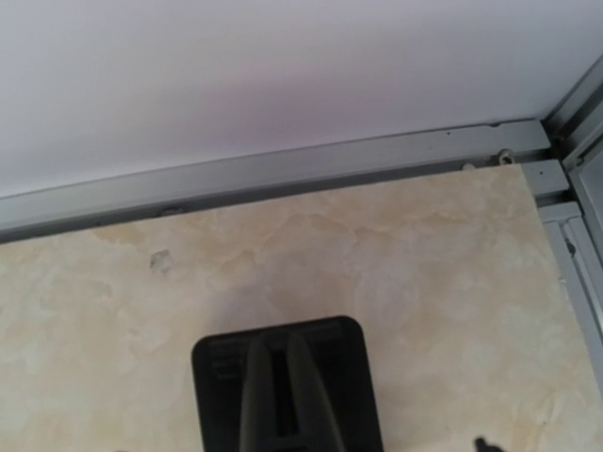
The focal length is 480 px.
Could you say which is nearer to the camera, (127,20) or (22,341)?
(127,20)

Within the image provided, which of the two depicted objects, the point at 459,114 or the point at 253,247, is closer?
the point at 253,247

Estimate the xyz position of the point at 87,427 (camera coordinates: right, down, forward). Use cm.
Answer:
(-9.1, 8.7, 18.9)

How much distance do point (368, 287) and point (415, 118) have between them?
103 millimetres

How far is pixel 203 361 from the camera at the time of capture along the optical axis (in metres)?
0.17

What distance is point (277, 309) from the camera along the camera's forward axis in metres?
0.22

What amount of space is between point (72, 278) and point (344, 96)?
15.7cm

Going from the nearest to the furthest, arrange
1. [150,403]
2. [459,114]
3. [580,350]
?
[150,403]
[580,350]
[459,114]

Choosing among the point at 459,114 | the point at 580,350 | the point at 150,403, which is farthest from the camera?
the point at 459,114

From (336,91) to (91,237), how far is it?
0.14 metres

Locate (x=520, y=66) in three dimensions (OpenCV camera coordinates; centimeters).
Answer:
(11.8, -8.4, 23.2)

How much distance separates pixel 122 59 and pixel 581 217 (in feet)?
0.89

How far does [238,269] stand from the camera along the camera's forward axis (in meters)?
0.22

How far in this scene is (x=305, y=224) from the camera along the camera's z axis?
0.765ft

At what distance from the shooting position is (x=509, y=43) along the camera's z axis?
0.696ft

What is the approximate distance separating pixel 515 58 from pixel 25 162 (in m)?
0.25

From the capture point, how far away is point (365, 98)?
0.23 metres

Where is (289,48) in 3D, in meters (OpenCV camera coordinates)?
(-0.003, -0.073, 0.190)

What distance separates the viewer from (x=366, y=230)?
234 mm

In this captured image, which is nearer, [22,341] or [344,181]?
[22,341]

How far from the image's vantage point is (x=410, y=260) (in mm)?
230

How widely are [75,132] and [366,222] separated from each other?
0.15 metres

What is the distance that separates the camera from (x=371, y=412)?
160 mm
